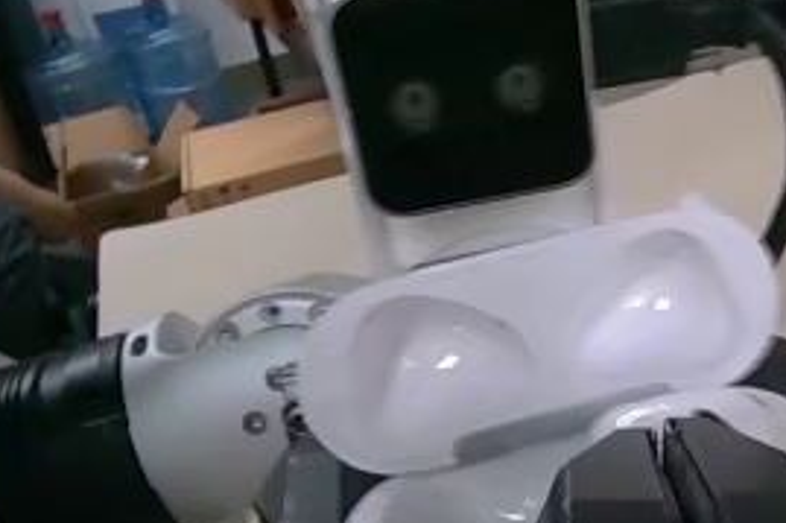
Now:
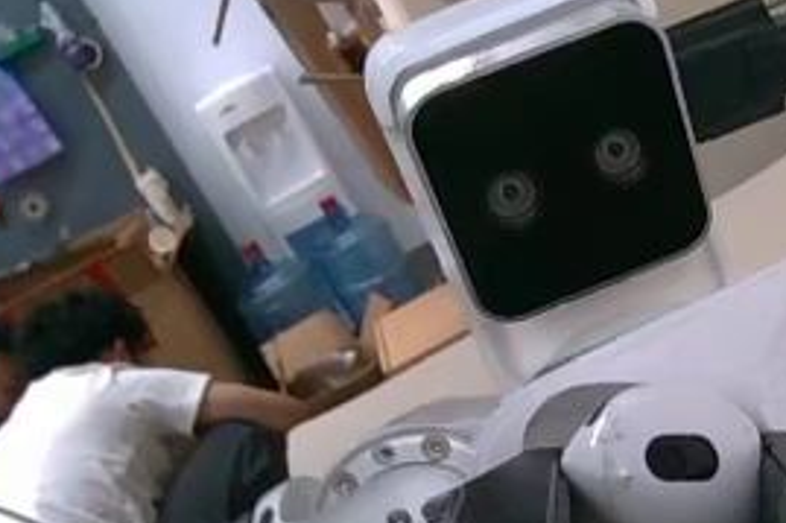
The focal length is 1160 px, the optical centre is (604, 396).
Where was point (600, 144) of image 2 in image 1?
moved
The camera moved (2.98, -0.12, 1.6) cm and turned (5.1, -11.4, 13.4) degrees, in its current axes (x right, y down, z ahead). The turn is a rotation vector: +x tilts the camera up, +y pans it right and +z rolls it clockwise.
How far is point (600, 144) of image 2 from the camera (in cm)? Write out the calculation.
In image 1: it moved, so can't triangulate
Estimated depth ~ 18.3 cm
